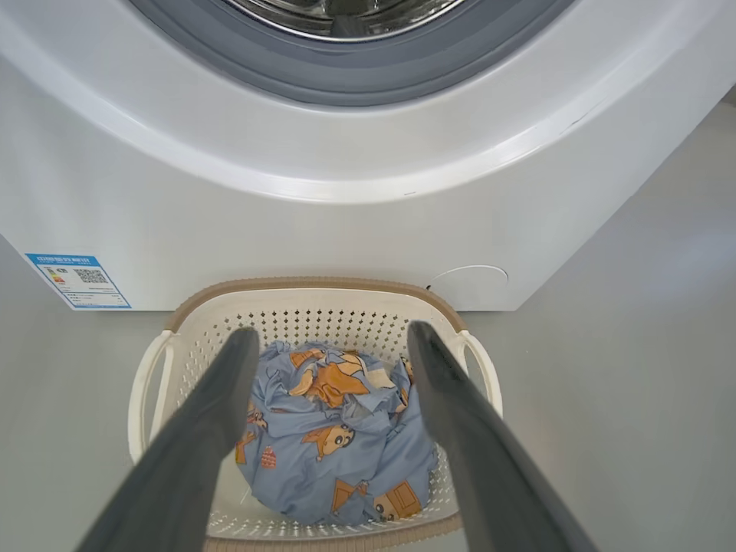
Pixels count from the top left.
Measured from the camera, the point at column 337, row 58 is 10.0 in away.
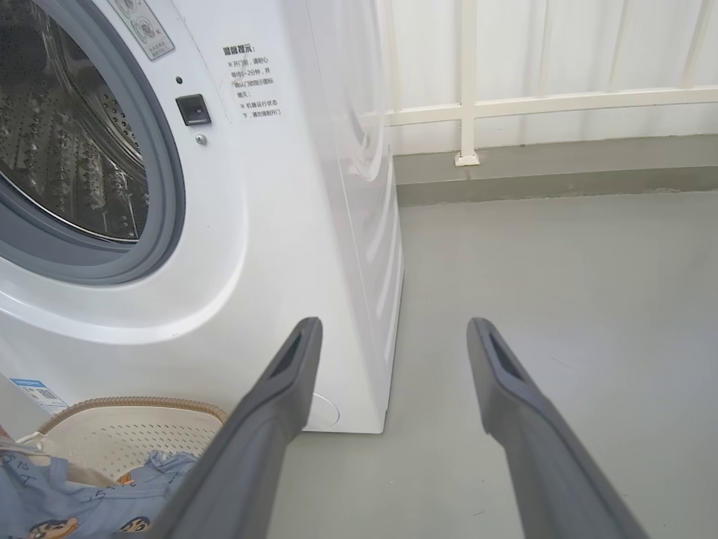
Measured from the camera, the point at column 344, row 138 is 13.6 in away.
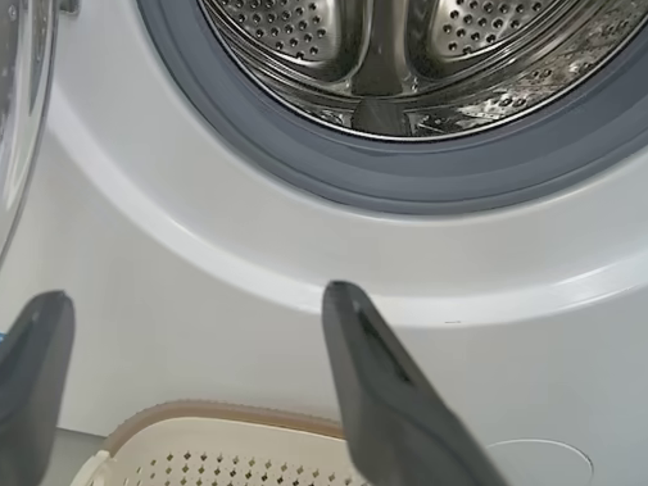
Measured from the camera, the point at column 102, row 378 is 18.4 in away.
